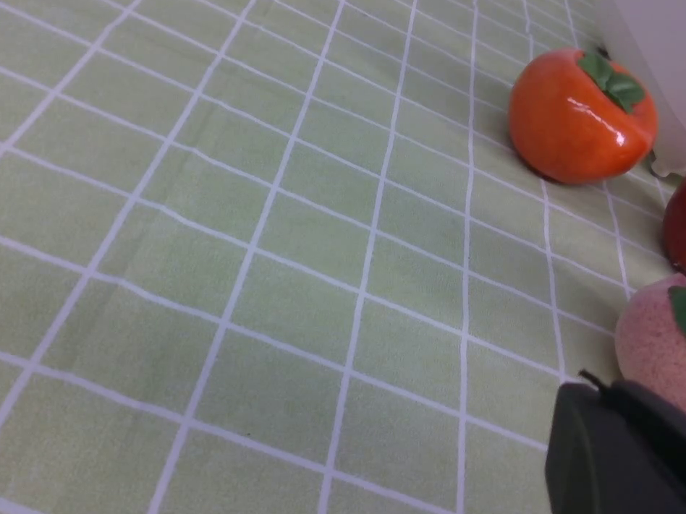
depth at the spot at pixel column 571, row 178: 14in
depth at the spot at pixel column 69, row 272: 8in
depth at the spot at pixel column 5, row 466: 6in
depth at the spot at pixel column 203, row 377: 8in
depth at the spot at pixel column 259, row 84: 12in
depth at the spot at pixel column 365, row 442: 8in
